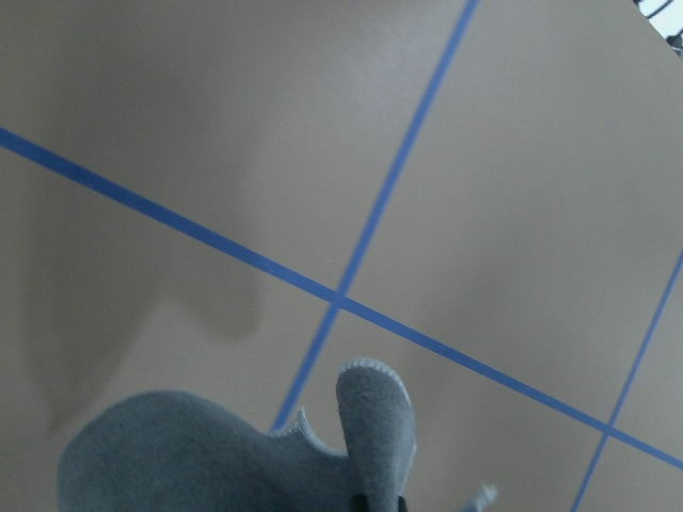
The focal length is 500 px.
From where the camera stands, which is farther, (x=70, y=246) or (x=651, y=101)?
(x=651, y=101)

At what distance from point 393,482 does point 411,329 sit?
27.0cm

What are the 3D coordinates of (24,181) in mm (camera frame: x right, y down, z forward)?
(-193, -47, 301)

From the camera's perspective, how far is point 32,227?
0.307 metres

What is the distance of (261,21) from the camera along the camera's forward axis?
0.344 metres

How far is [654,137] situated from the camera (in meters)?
0.533

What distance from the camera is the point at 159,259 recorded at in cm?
34.1

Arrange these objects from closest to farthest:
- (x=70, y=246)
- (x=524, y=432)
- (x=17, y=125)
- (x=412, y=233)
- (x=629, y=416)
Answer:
1. (x=17, y=125)
2. (x=70, y=246)
3. (x=412, y=233)
4. (x=524, y=432)
5. (x=629, y=416)

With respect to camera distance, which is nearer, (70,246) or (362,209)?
(70,246)

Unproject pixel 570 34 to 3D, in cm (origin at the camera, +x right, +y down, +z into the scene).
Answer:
(21.3, -20.9, 46.2)

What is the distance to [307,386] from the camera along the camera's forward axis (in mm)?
405

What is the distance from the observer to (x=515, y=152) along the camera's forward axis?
45.7cm

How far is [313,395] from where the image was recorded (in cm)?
40.9

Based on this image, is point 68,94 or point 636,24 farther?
point 636,24

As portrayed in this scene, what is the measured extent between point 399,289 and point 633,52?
1.139 feet

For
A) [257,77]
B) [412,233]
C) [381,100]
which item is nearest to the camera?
[257,77]

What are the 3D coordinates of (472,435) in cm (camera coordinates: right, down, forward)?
(12.9, 17.5, 49.1)

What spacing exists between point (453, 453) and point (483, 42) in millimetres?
380

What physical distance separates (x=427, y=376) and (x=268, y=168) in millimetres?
237

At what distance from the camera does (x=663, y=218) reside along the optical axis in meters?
0.561

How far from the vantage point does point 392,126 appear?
399 mm

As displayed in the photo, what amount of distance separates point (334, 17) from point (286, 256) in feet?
0.591

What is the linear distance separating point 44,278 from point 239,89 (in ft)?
0.586
